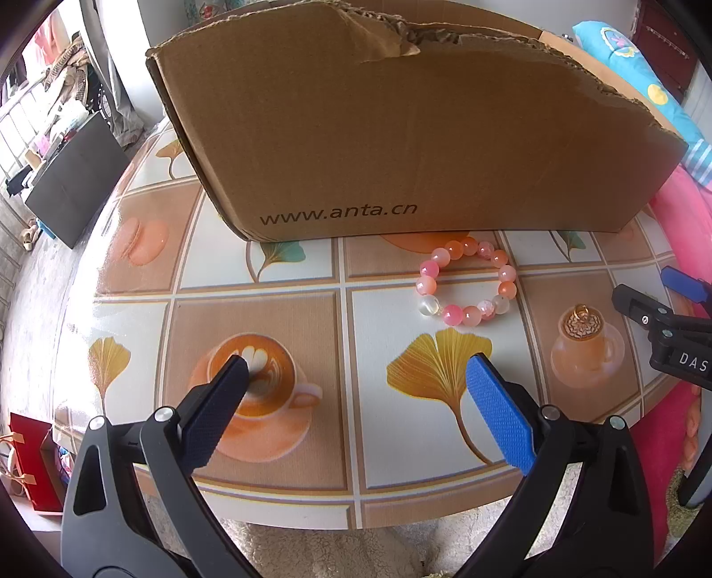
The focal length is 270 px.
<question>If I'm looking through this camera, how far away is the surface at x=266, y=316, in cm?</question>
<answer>12.5 centimeters</answer>
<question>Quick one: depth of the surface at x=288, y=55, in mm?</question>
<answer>56 millimeters</answer>
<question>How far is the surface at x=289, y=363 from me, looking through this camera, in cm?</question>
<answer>11.5 centimeters</answer>
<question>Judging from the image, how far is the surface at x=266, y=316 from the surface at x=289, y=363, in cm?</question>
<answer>2.6 centimeters</answer>
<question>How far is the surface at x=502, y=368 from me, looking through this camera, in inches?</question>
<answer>4.4 inches</answer>
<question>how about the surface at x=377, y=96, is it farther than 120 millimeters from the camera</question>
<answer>no</answer>
